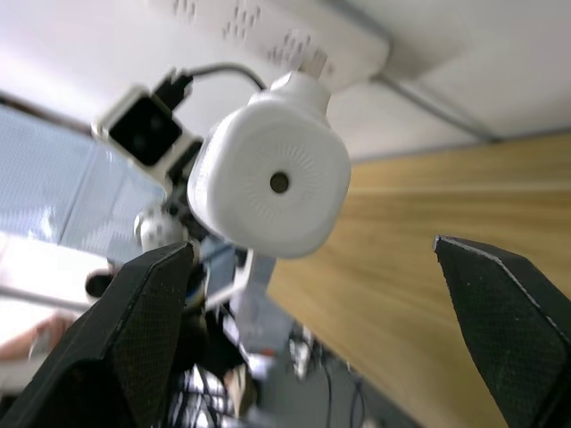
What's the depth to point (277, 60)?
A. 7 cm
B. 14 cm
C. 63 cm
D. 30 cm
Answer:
D
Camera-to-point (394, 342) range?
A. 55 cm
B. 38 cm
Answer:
B
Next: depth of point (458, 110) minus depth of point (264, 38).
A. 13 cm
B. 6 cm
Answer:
B
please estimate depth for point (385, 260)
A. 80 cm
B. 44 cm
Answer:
B
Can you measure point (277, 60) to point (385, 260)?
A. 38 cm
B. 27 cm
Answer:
B
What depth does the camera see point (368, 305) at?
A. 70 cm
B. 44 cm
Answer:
B
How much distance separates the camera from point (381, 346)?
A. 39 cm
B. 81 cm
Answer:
A
